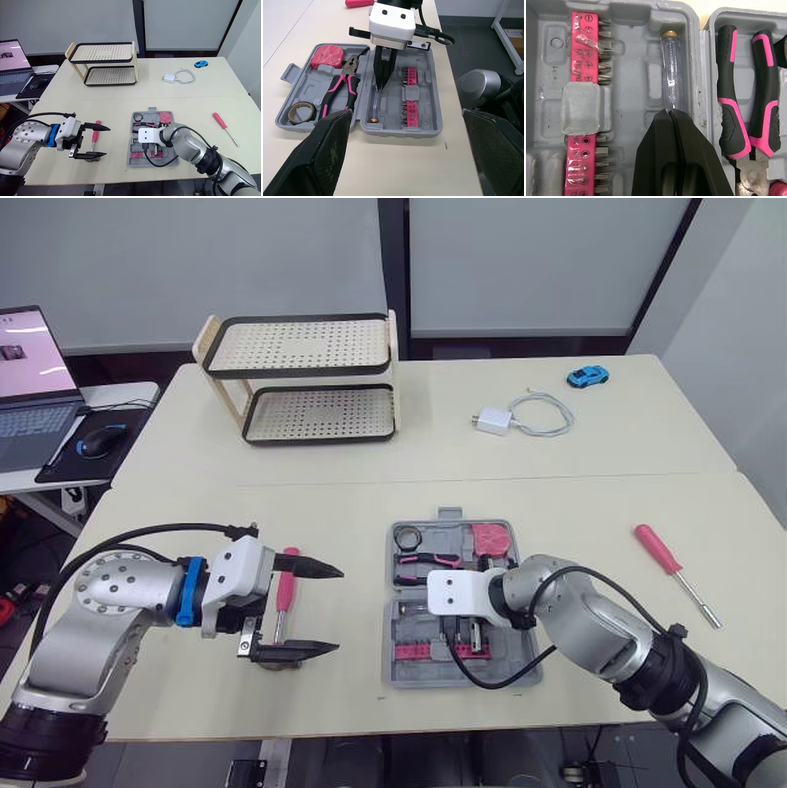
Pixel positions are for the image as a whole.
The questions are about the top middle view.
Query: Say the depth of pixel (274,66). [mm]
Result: 327 mm.
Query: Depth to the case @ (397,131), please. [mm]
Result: 220 mm.
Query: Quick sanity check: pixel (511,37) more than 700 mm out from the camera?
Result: Yes.
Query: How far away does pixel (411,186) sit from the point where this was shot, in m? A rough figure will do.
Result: 0.20 m.
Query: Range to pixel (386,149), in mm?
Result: 228 mm.
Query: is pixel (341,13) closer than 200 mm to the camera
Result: No.
